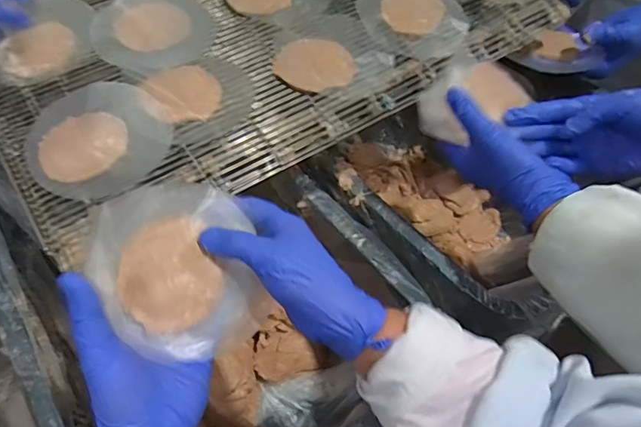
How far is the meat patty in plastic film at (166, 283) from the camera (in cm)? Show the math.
Endpoints: (83, 272), (253, 272)
Real span ≈ 12.1 cm
Apparent span = 253 − 83 = 170 px
Focal length ≈ 480 px
Distance = focal length × real span / apparent span = 480 × 12.1 / 170 = 34.2 cm
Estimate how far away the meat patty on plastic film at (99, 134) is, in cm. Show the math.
Endpoints: (25, 144), (172, 144)
Real span ≈ 13.2 cm
Apparent span = 172 − 25 = 147 px
Distance = focal length × real span / apparent span = 480 × 13.2 / 147 = 43.1 cm
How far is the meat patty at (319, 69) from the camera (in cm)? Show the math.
Endpoints: (272, 65), (356, 65)
Real span ≈ 8.5 cm
Apparent span = 356 − 272 = 84 px
Distance = focal length × real span / apparent span = 480 × 8.5 / 84 = 48.6 cm
